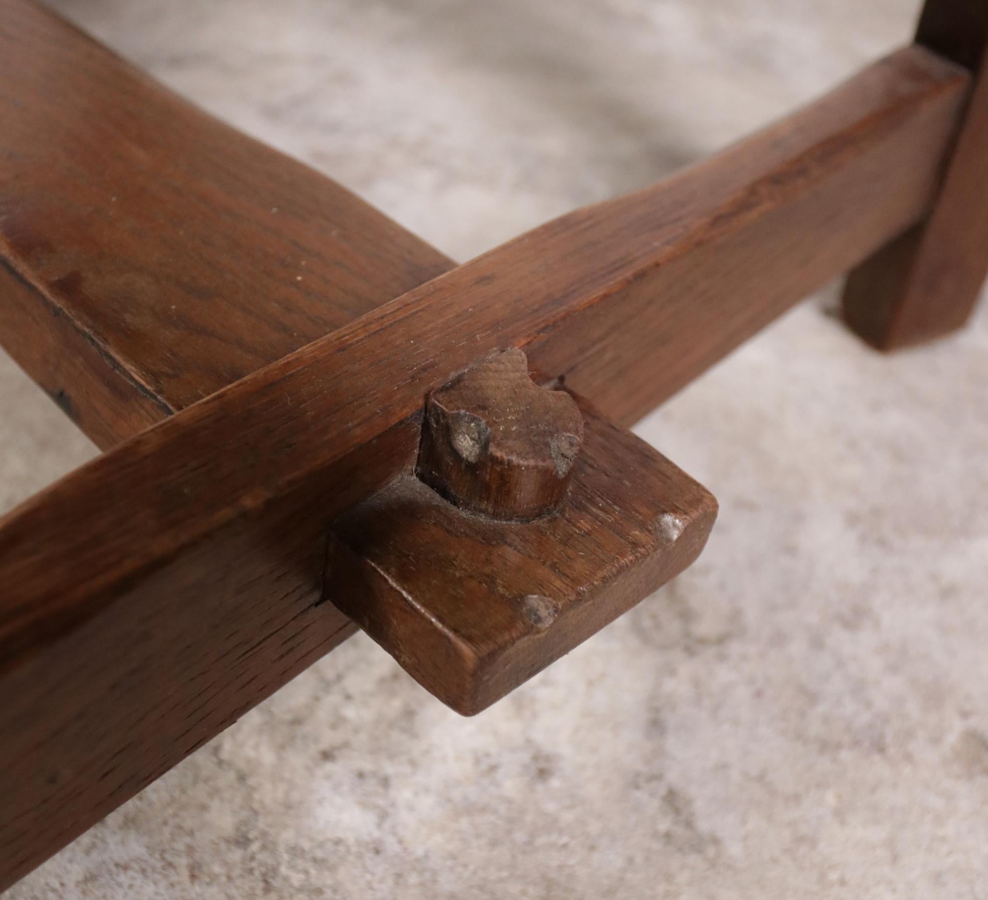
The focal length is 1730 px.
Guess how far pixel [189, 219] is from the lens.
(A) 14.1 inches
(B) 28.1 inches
A
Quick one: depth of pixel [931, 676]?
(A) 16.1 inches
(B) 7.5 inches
A
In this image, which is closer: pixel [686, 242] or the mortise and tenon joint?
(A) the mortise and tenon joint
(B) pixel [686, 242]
A
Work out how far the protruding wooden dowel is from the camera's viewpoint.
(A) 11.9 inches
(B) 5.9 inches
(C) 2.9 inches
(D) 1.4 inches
A
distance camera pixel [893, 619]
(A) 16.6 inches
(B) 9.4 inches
A
